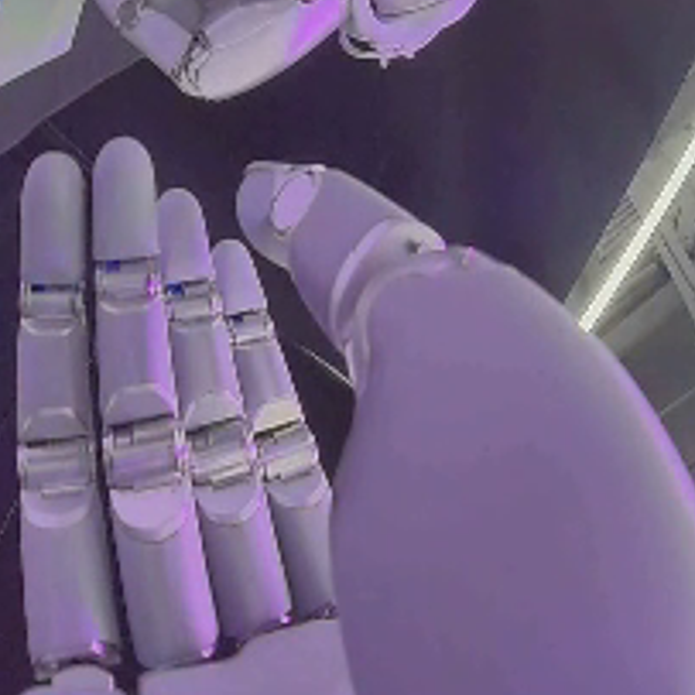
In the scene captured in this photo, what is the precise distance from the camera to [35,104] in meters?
0.34

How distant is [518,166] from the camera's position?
1.03m

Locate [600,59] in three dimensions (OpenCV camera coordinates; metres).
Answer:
(0.606, -0.560, 0.928)

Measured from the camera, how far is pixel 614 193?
3.495 ft

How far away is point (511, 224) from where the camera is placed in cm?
108.8

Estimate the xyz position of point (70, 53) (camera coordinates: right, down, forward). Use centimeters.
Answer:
(-25.5, -21.2, 34.6)

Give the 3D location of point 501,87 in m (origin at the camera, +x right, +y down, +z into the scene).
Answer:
(0.345, -0.475, 0.947)

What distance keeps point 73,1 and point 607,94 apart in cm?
112.7

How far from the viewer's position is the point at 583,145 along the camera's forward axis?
101.6 centimetres

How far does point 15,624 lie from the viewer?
0.59 meters

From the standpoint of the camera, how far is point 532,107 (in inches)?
38.17

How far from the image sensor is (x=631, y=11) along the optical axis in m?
0.88

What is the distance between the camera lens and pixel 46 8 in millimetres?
268
